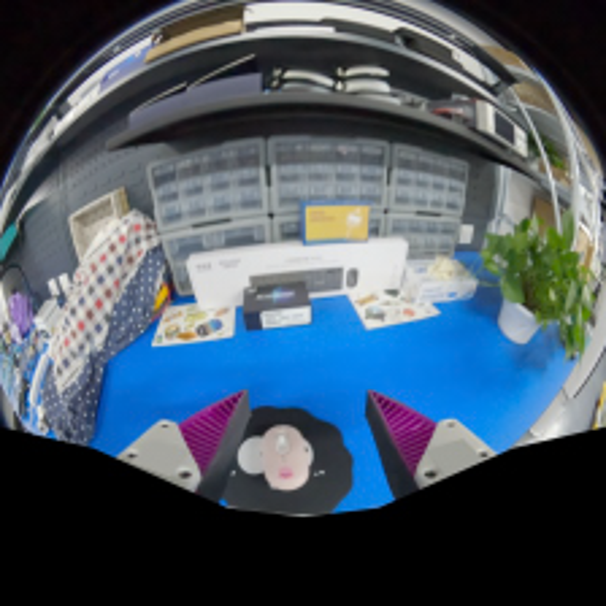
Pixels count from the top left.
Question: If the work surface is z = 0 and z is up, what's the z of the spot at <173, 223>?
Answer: 221 mm.

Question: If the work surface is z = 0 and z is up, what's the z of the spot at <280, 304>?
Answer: 51 mm.

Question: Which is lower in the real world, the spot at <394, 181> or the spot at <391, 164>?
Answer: The spot at <394, 181>.

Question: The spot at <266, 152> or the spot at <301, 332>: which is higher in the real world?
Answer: The spot at <266, 152>.

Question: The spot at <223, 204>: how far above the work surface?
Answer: 244 mm.

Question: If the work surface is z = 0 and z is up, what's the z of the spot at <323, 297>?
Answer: 0 mm.

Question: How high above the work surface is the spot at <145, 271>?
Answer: 132 mm.

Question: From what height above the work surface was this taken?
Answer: 350 mm.

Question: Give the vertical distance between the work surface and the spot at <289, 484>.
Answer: 33 mm.

